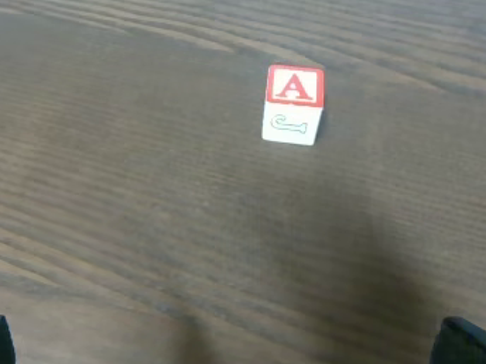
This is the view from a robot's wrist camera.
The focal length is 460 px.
### How much should the hand move in the plane at right angles to the fingers to point right at the block at (294, 92)?
right 1.6 inches, then up 0.3 inches

### From this vantage point, how far off is the block at (294, 92)?
9.4 inches

